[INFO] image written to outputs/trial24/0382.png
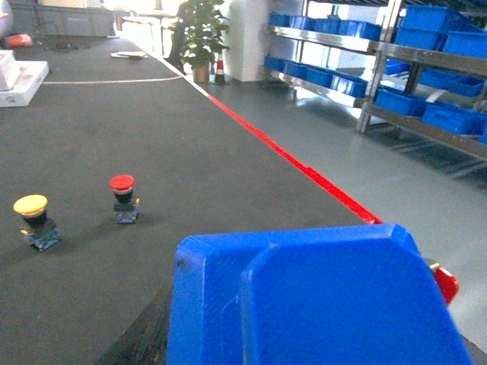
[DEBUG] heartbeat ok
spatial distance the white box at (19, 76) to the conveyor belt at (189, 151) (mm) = 822
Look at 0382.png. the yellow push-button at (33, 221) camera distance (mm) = 430
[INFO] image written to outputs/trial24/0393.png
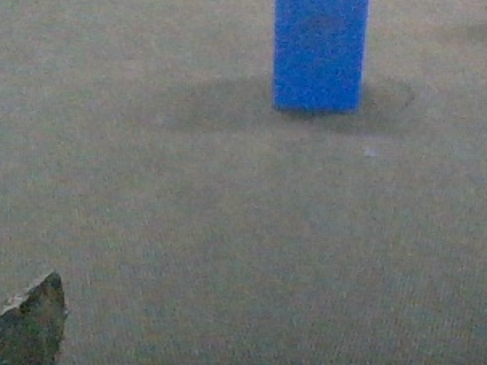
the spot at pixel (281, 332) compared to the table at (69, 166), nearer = spot at pixel (281, 332)
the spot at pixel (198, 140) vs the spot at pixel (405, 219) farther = spot at pixel (198, 140)
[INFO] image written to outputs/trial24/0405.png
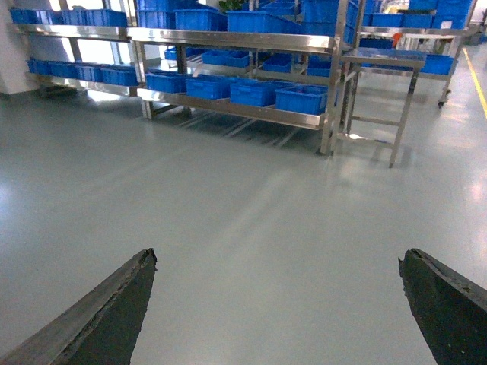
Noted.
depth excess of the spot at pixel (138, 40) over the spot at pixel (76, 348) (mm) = 2693
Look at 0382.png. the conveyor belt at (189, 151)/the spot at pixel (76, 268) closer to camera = spot at pixel (76, 268)
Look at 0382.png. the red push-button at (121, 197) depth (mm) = 495
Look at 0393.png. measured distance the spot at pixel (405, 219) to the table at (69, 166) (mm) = 155
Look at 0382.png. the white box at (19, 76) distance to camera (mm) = 1121
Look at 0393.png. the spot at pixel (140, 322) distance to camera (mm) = 229
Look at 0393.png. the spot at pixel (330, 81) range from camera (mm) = 339
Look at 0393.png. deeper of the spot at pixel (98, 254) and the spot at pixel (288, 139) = spot at pixel (288, 139)
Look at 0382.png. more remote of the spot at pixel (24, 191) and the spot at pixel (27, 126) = spot at pixel (27, 126)
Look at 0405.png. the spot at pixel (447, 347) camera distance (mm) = 80
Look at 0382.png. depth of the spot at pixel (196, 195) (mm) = 621
